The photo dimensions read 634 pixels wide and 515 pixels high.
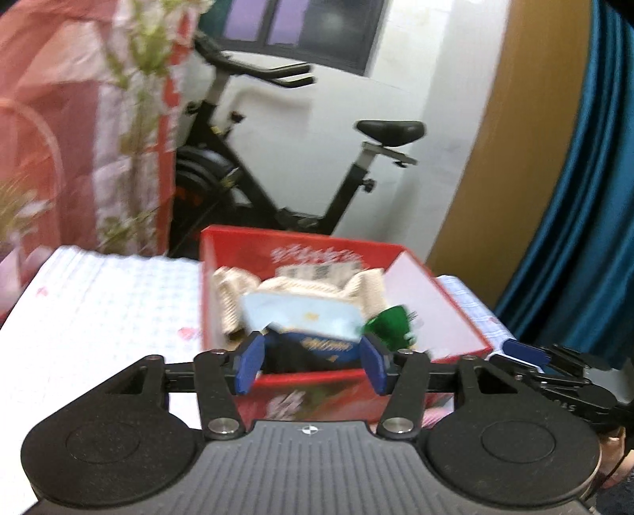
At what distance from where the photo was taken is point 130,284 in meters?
0.410

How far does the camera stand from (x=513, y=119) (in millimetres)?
576

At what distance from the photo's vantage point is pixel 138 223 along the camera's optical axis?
75.9 centimetres

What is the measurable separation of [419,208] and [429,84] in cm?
59.6

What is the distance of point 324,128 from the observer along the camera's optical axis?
1176 mm

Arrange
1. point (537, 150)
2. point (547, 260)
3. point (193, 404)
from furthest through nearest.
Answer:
point (547, 260), point (537, 150), point (193, 404)

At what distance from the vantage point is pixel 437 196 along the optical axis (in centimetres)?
89.6

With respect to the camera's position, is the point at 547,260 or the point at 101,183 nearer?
the point at 101,183

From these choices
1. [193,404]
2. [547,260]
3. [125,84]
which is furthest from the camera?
[547,260]

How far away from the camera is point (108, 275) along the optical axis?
1.347 feet

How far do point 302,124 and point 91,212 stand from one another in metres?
0.923

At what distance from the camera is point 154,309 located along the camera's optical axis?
0.384 metres

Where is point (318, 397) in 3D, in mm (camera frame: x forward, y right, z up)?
(228, 6, -106)

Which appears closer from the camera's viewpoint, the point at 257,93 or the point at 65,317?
the point at 65,317

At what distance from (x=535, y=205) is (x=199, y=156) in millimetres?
1121

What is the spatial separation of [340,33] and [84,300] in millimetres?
1395

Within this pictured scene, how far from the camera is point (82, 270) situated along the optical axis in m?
0.395

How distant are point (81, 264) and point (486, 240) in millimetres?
988

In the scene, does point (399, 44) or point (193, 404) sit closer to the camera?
point (193, 404)

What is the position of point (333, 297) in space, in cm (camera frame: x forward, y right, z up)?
(42.6, 3.3, -4.1)

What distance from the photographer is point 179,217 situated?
1.061m

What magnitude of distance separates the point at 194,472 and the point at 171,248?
1214mm

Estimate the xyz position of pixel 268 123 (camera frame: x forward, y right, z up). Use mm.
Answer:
(1160, -183, 624)
